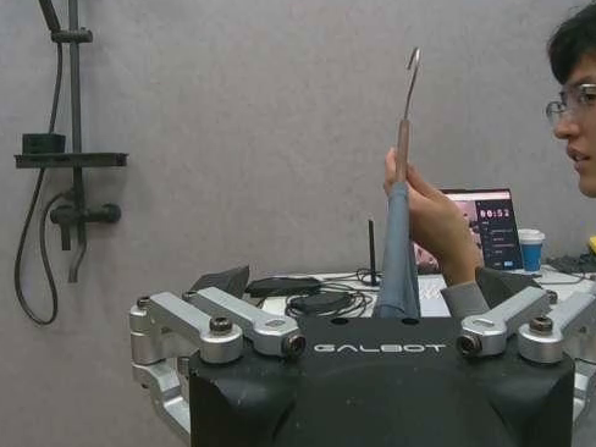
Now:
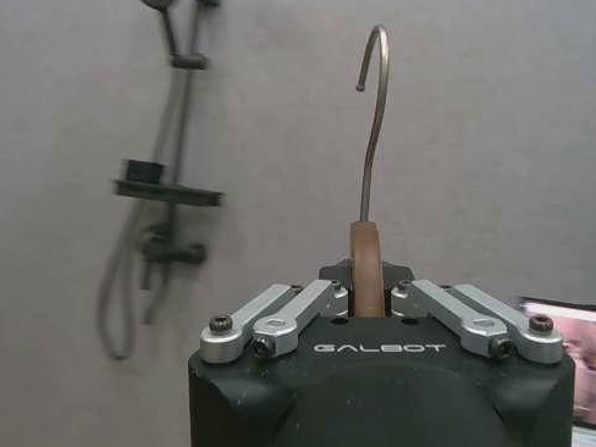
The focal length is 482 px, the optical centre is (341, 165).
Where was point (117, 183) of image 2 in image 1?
[17, 157]
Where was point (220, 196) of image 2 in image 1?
[123, 156]
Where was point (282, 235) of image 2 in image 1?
[188, 183]
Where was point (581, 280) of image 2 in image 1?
[432, 178]
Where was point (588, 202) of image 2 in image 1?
[429, 118]
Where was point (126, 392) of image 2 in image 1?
[58, 353]
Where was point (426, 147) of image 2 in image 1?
[302, 90]
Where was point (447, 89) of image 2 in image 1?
[312, 41]
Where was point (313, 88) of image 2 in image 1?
[196, 50]
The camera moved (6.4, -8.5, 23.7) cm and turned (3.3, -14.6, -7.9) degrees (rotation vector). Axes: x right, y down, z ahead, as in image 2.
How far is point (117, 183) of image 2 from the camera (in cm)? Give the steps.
Same point in image 1: (17, 157)
Lens distortion: small
With the camera's turn undone = (17, 157) rotated by (-3.3, 14.6, 7.9) degrees = (174, 153)
Shift in x = 174 − 117 = 57 px
Pixels from centre = 174 − 341 = -167 px
Depth = (focal length × move right − pixels from centre × move ahead) / shift = (482 × 6.4 − (-167) × 23.7) / 57 = (3084.8 − (-3957.9)) / 57 = 7042.7 / 57 = 123.6 cm
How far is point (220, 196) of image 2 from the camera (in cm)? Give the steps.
Same point in image 1: (123, 156)
Lens distortion: small
With the camera's turn undone = (123, 156) rotated by (-3.3, 14.6, 7.9) degrees = (259, 164)
Shift in x = 259 − 220 = 39 px
Pixels from centre = 259 − 341 = -82 px
Depth = (focal length × move right − pixels from centre × move ahead) / shift = (482 × 6.4 − (-82) × 23.7) / 39 = (3084.8 − (-1943.4)) / 39 = 5028.2 / 39 = 128.9 cm
